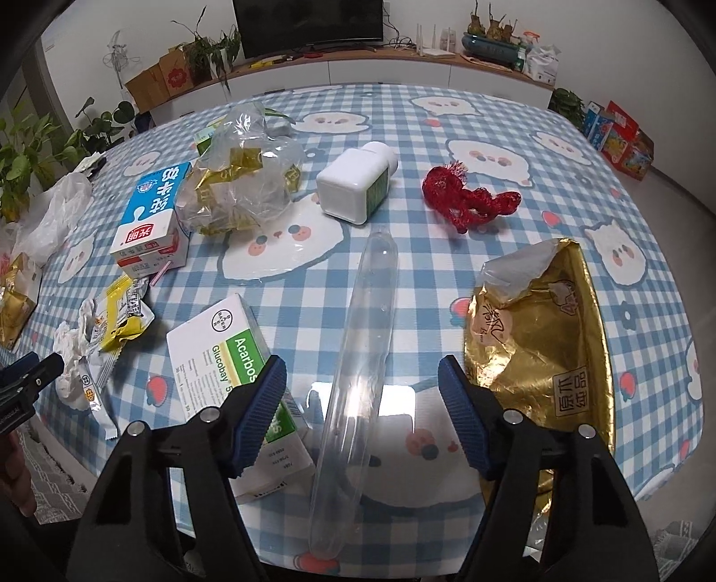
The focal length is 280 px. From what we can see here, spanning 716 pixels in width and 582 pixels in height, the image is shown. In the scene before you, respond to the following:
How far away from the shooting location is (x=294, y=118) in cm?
32.0

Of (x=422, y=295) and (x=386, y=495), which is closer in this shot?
(x=386, y=495)

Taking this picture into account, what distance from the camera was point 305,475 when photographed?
0.115m

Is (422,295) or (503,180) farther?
(503,180)

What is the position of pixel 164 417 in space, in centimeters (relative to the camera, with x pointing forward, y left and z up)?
(13.8, 13.9, -8.7)

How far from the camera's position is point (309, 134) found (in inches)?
11.44

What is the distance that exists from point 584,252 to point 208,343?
1.015 feet

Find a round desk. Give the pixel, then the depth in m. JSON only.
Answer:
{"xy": [515, 111], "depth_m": 0.345}

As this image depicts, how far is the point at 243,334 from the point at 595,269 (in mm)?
286

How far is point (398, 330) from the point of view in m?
0.168

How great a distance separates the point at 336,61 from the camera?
0.939 m

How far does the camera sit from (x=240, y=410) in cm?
7.5

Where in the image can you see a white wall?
(604, 36)

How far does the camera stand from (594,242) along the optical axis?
0.661ft

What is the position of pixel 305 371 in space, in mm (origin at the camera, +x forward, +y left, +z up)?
(157, 36, -47)

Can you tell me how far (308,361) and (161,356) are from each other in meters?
0.117

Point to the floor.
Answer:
(678,230)

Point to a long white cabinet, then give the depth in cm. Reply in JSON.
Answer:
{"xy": [402, 74], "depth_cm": 98.9}

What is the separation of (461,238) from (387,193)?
76 millimetres

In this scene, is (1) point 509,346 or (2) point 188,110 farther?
(2) point 188,110

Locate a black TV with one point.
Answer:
(309, 22)

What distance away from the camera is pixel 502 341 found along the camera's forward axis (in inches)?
5.84
